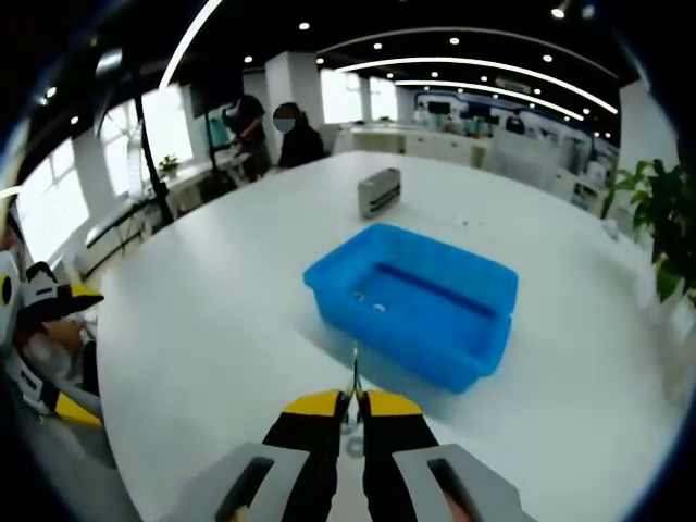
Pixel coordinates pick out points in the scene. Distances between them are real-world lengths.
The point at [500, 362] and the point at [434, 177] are 583 mm apart.
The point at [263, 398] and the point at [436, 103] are 5184 mm apart.
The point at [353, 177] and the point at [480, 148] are 2283 mm apart.
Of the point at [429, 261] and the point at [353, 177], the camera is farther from the point at [353, 177].
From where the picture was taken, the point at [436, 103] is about 3440 mm away.
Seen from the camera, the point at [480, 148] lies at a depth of 1984 mm.
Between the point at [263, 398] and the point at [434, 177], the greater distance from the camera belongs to the point at [434, 177].
